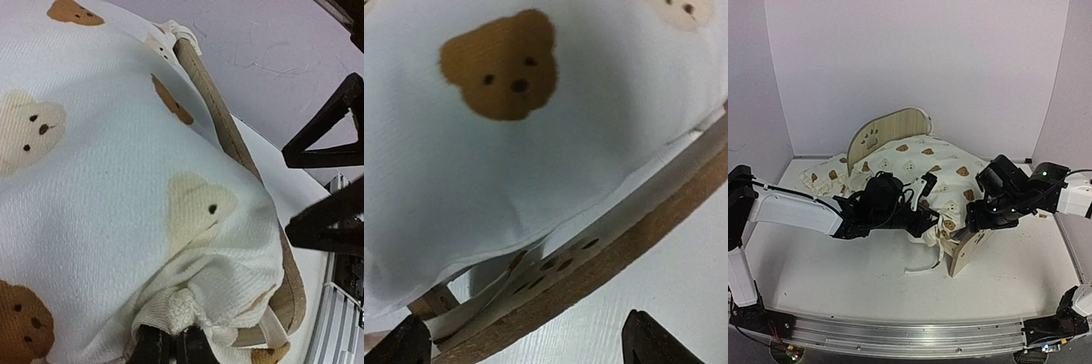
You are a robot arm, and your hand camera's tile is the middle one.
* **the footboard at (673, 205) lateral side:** right
